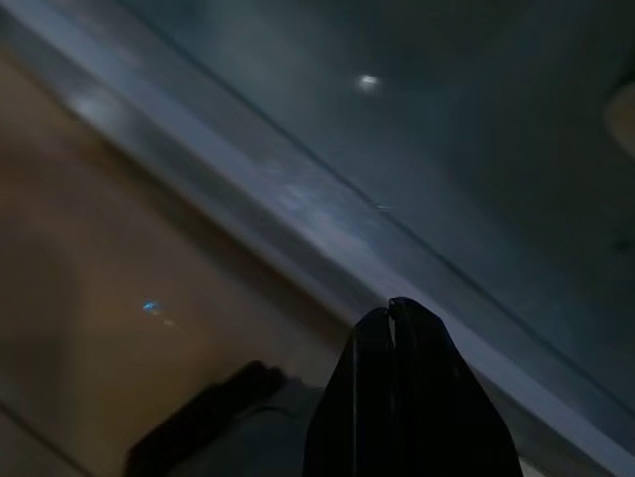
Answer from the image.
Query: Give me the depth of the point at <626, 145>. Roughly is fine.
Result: 20 centimeters
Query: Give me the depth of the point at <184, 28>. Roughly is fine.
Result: 22 centimeters
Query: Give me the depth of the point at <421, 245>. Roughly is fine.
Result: 21 centimeters
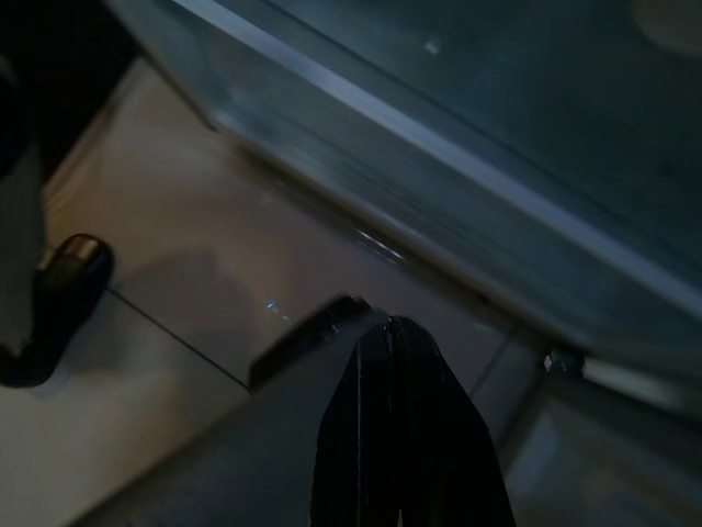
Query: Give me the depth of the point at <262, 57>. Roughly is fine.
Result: 27 centimeters
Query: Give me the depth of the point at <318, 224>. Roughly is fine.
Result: 58 centimeters
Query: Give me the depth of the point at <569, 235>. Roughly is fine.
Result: 27 centimeters
